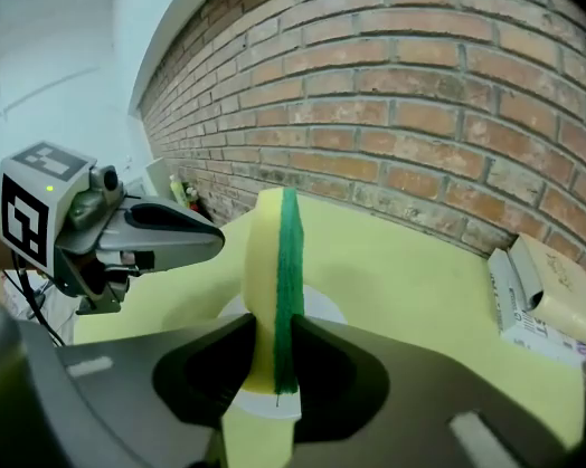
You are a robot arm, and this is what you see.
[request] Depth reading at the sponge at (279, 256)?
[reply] about 11.2cm
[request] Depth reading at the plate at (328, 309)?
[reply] about 19.0cm
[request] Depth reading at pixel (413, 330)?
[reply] about 16.9cm
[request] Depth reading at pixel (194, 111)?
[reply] about 59.5cm
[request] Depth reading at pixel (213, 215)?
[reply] about 100.0cm
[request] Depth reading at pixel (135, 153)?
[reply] about 134.3cm
